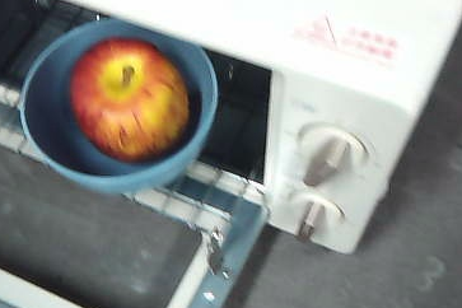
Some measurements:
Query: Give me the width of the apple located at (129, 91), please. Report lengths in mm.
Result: 75 millimeters
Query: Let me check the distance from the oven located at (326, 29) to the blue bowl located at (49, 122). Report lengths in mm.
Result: I'd say 178 millimeters.
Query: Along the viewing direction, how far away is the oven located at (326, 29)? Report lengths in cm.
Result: Somewhere near 26.7 centimeters.
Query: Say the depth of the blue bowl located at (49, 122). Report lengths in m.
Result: I'd estimate 0.355 meters.
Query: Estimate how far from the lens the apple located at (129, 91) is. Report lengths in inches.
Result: Looks like 13.2 inches.
